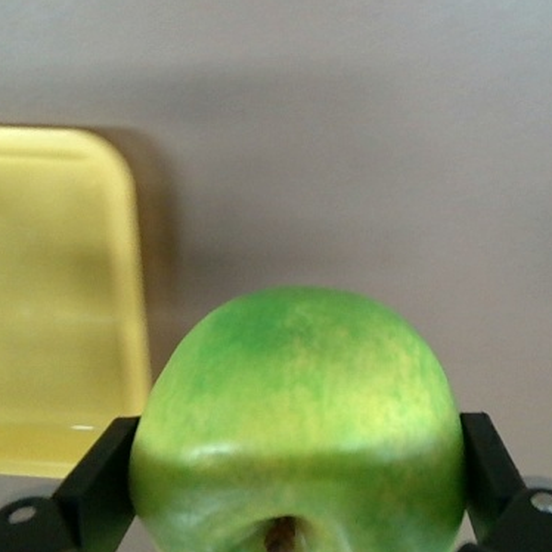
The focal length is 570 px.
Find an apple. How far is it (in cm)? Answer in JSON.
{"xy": [298, 447], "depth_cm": 11.2}
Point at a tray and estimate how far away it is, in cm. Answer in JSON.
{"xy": [6, 328], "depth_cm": 41.4}
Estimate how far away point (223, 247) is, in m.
0.39
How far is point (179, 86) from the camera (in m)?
0.36
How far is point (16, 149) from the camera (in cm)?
36.5
